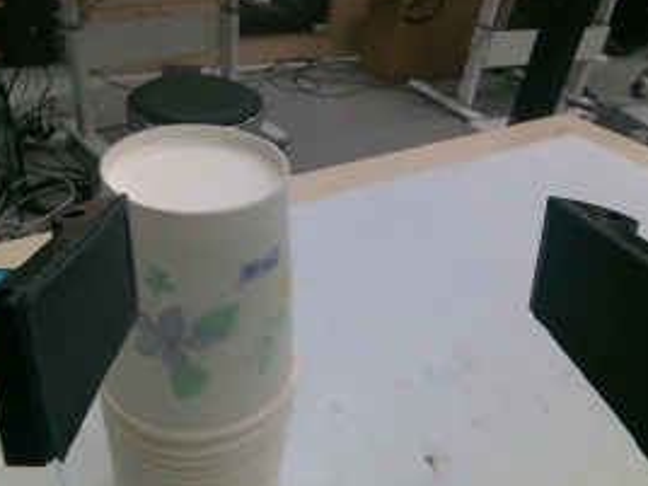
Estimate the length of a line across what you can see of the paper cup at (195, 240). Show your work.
Real size ≈ 9.6 cm
Edges: (193, 126), (200, 431)
Size in the image = √((200 - 193)² + (431 - 126)²) = 305 px
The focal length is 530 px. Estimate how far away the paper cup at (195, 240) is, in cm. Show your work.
Distance from the camera = focal length × real size / size in the image = 530 × 9.6 / 305 = 16.7 cm
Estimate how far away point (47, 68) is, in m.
2.477
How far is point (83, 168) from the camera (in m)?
1.713
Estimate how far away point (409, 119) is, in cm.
232.6
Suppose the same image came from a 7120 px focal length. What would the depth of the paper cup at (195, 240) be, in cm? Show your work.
Distance from the camera = focal length × real size / size in the image = 7120 × 9.6 / 305 = 224.1 cm
